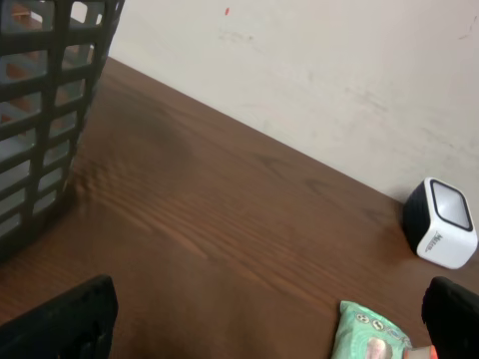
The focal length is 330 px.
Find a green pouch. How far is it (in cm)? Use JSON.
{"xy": [370, 339], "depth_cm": 28.4}
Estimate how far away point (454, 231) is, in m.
0.466
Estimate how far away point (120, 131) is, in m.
0.423
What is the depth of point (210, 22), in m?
0.545
